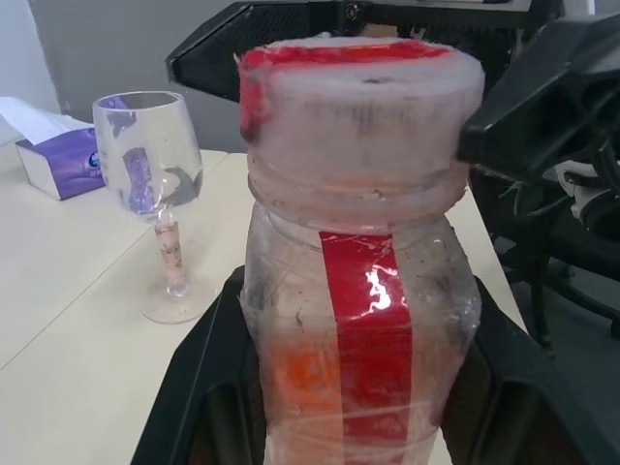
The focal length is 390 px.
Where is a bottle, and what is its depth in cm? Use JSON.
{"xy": [360, 300], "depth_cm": 5.8}
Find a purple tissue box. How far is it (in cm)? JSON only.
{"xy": [61, 165], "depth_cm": 47.2}
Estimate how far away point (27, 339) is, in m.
0.289
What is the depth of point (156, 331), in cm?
30.1
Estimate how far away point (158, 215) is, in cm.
27.4
